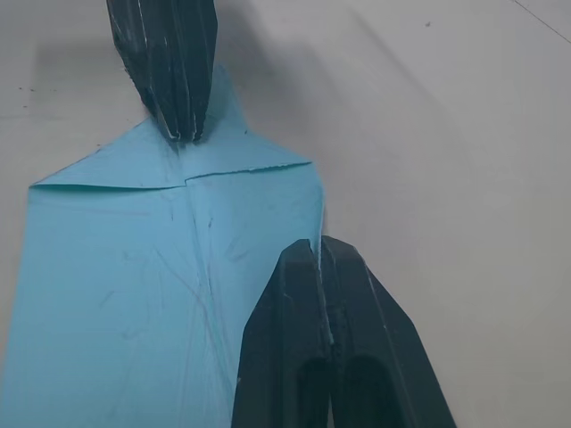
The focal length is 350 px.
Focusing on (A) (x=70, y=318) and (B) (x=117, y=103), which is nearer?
(A) (x=70, y=318)

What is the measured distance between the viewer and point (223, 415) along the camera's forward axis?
7.7 centimetres

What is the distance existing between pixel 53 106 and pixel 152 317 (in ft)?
0.30

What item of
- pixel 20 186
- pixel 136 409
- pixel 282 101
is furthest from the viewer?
pixel 282 101

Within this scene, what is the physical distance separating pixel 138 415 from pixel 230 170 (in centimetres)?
7.3

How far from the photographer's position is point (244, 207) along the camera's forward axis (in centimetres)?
10.9

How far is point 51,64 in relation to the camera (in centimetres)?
13.8

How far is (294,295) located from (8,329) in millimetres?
70

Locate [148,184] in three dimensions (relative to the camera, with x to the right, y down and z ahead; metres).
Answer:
(-0.044, -0.009, 0.111)

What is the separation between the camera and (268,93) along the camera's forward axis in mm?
149

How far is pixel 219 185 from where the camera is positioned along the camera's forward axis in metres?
0.11

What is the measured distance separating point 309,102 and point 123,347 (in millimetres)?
116

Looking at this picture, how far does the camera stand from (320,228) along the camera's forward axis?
108 mm

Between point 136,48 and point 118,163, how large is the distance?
0.04m

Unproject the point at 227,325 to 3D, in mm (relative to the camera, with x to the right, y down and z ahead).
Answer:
(-15, 29, 88)

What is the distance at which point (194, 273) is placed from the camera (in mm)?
96

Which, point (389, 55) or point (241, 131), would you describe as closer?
point (241, 131)

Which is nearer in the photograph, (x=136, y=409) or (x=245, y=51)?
(x=136, y=409)

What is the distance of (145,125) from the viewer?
126 mm

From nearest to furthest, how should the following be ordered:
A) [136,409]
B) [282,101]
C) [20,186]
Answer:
[136,409] → [20,186] → [282,101]

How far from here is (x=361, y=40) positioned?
0.19 m

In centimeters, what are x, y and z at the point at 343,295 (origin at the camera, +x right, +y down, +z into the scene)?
(1.1, 1.6, 6.8)

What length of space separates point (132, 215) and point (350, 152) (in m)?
0.08
